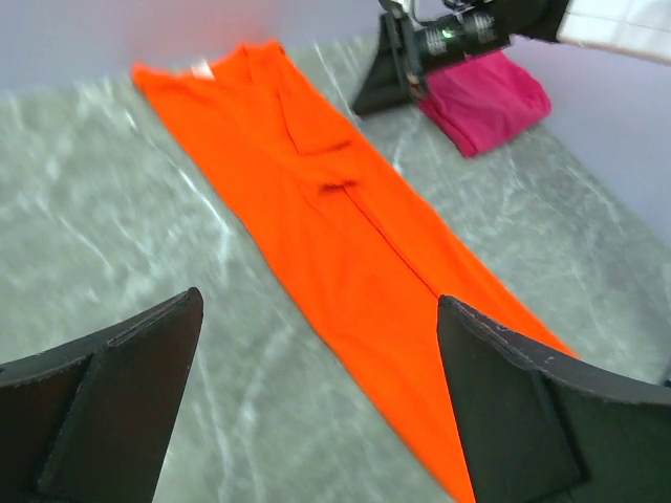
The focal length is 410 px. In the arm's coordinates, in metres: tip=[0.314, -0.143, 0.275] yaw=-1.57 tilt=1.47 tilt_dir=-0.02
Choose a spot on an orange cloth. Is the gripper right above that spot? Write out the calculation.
Orange cloth: pixel (364, 256)
Spot straight below the gripper: (251, 433)
Gap right in the image ≈ 0.106 m
Gap up in the image ≈ 0.199 m
Image right, in the arm's axes = (cos(yaw), sin(yaw)) = (cos(-1.57), sin(-1.57)) = (0.001, -1.000)
Image up, in the arm's axes = (-sin(yaw), cos(yaw)) = (1.000, 0.001)
Move = gap right × image right + gap up × image up = 0.106 × (0.001, -1.000) + 0.199 × (1.000, 0.001) = (0.199, -0.106) m
New position = tip + move = (0.314, -0.143) + (0.199, -0.106) = (0.513, -0.249) m
Length of the move = √(0.199² + (-0.106)²) = 0.225 m
Lined up (within 0.02 m)? 0.225 ≥ 0.02, so no
